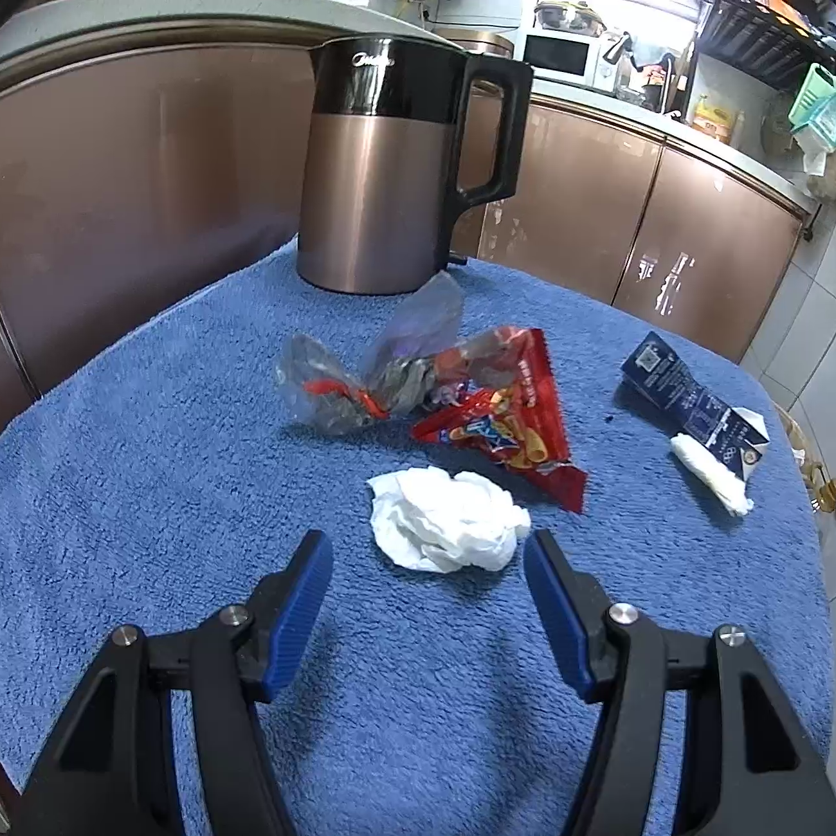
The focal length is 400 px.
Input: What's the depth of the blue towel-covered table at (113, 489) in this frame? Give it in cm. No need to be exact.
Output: It's about 16 cm away.
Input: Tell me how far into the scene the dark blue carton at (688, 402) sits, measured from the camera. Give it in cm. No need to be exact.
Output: It's roughly 24 cm from the lens.
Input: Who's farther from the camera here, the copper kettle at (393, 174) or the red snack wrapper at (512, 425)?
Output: My answer is the copper kettle.
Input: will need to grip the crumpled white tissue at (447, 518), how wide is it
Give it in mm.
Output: My estimate is 43 mm.
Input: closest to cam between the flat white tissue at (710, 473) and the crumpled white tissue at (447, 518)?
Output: Going with the crumpled white tissue.
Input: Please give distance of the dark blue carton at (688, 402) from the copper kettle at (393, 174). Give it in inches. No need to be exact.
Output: Around 11 in, point to point.
